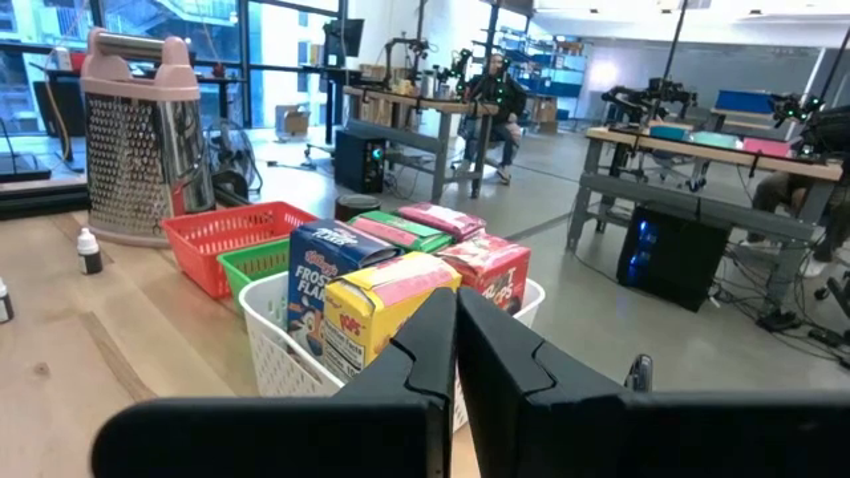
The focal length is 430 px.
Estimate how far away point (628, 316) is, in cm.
183.9
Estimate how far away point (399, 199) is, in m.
2.90
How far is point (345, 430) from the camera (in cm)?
3.4
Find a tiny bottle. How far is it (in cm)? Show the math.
Position in the image: (86, 240)
Endpoints: (85, 228), (92, 274)
Apparent size = sqrt((92 - 85)^2 + (274 - 228)^2) = 47 px
Real size: about 4.9 cm
Depth = focal length * real size / apparent size = 430 * 4.9 / 47 = 44.8 cm
